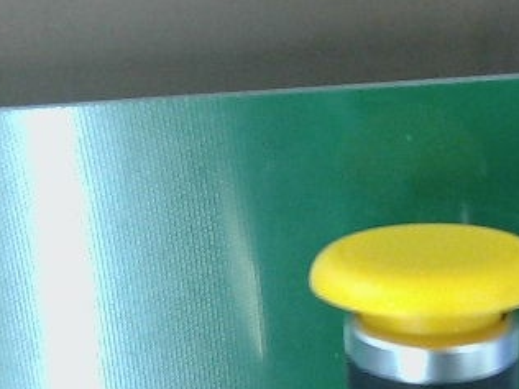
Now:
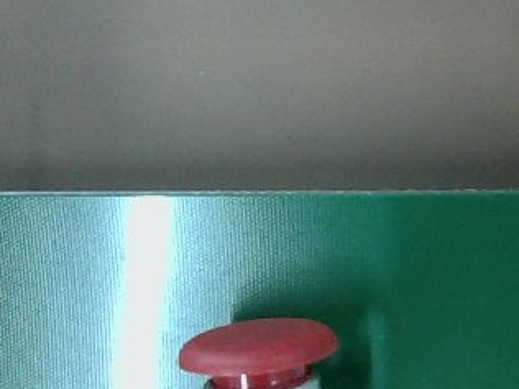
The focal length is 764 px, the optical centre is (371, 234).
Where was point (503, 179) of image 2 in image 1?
[307, 63]
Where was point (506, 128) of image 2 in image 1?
[307, 1]
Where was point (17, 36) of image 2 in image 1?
out of view
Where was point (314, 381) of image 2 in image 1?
moved
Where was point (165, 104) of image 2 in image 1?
out of view
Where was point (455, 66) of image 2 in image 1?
out of view
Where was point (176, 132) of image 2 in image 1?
out of view
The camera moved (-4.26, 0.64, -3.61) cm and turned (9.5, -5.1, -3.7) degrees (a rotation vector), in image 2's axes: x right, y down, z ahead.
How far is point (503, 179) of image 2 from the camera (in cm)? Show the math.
Match in image 1: (307, 63)
Lens distortion: small
Without the rotation = (307, 63) rotated by (-9.5, 5.1, 3.7) degrees = (383, 191)
Shift in x = 383 − 503 = -120 px
Pixels from centre = 383 − 371 = 12 px
Depth = (focal length × move right − pixels from centre × move ahead) / shift = (764 × (-4.26) − 12 × (-3.61)) / (-120) = (-3254.64 − (-43.32)) / (-120) = -3211.32 / (-120) = 26.8 cm
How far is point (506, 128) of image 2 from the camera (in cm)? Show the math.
Match in image 1: (307, 1)
Lens distortion: small
Without the rotation = (307, 1) rotated by (-9.5, 5.1, 3.7) degrees = (387, 133)
Shift in x = 387 − 506 = -119 px
Pixels from centre = 387 − 371 = 16 px
Depth = (focal length × move right − pixels from centre × move ahead) / shift = (764 × (-4.26) − 16 × (-3.61)) / (-119) = (-3254.64 − (-57.76)) / (-119) = -3196.88 / (-119) = 26.9 cm
